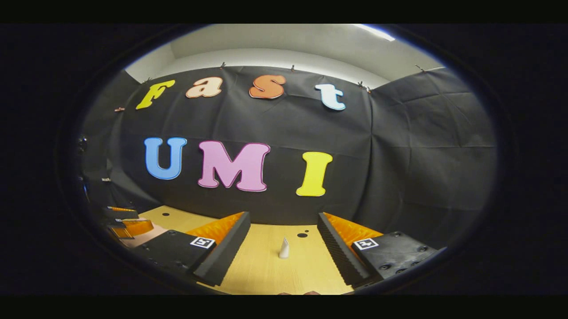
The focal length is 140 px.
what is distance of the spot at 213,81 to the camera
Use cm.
56.3 cm or so.

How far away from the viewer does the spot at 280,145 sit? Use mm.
Depth: 678 mm.

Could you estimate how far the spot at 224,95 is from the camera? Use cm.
The depth is 59.5 cm.

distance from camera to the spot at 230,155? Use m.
Roughly 0.652 m from the viewpoint.

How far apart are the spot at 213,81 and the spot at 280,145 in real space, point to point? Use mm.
Roughly 694 mm.

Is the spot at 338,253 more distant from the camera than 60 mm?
yes

